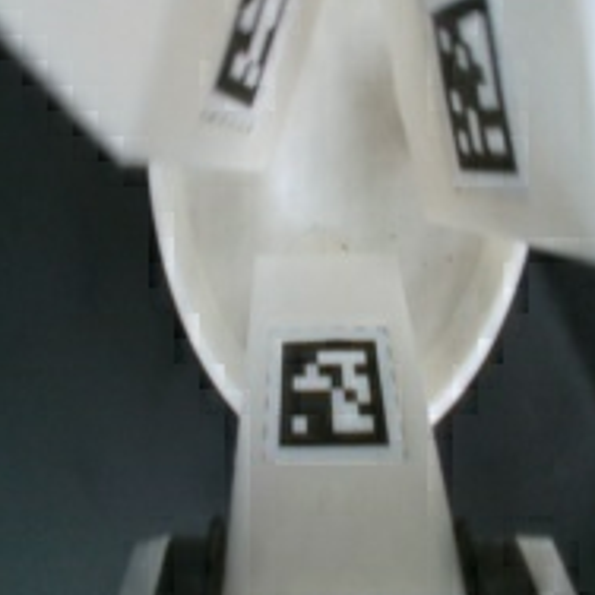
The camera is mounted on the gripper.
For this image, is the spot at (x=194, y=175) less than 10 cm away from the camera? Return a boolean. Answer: false
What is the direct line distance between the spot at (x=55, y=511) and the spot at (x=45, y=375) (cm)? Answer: A string stretched from the spot at (x=55, y=511) to the spot at (x=45, y=375) would measure 3 cm.
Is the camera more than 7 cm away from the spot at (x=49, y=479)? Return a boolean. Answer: true
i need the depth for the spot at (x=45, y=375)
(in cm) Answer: The spot at (x=45, y=375) is at a depth of 17 cm.
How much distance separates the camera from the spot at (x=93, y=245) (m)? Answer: The z-distance from the camera to the spot at (x=93, y=245) is 0.17 m.
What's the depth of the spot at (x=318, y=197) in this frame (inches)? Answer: The z-distance from the camera to the spot at (x=318, y=197) is 6 in.
